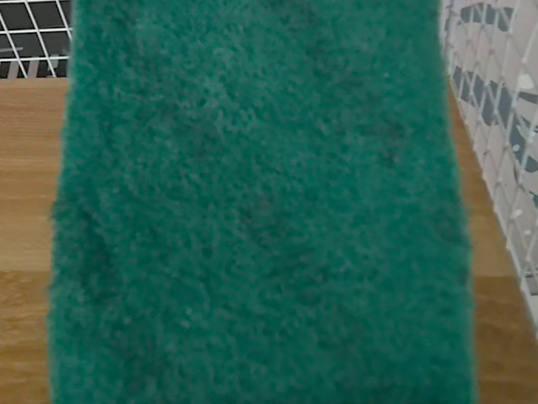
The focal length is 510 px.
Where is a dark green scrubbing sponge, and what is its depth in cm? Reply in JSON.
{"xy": [265, 362], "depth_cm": 7.9}
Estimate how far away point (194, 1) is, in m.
0.09
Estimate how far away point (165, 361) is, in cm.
7.8
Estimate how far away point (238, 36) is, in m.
0.09
